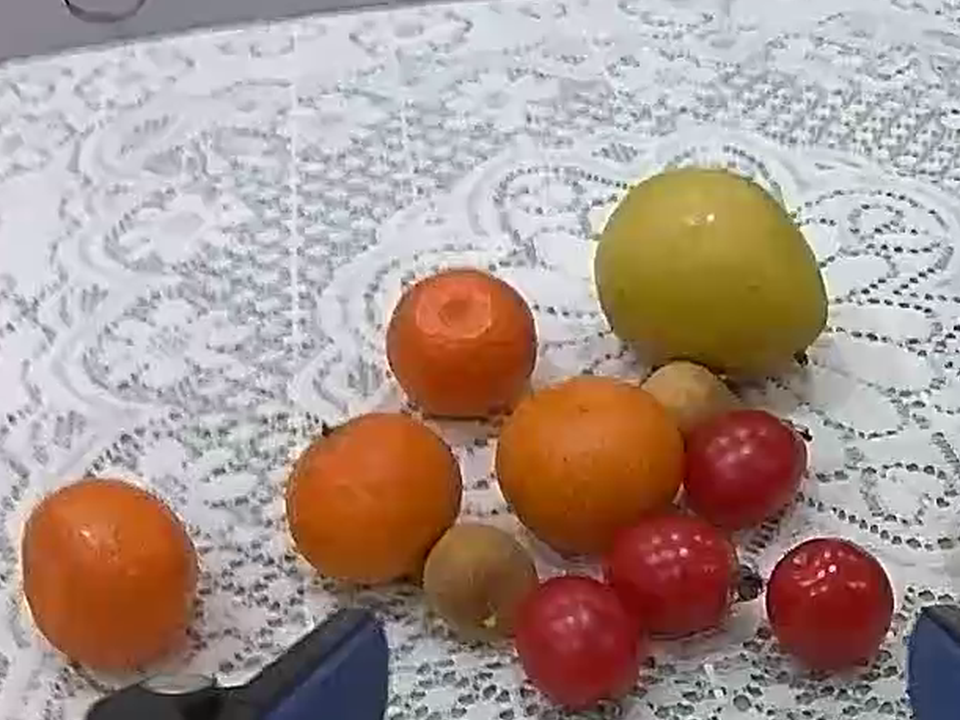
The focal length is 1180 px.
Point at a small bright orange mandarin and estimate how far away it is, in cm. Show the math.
Position in the image: (461, 340)
Edge pixels: (387, 342), (536, 342)
Apparent size = 536 - 387 = 149 px
True size ≈ 4.3 cm
Distance = focal length × true size / apparent size = 1180 × 4.3 / 149 = 34.1 cm
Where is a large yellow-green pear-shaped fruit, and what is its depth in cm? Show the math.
Position in the image: (704, 269)
Edge pixels: (596, 253), (823, 286)
Apparent size = √((823 - 596)² + (286 - 253)²) = 229 px
True size ≈ 6.7 cm
Distance = focal length × true size / apparent size = 1180 × 6.7 / 229 = 34.5 cm
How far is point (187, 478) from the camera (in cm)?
32.4
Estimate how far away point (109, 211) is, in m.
0.436
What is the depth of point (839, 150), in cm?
48.3
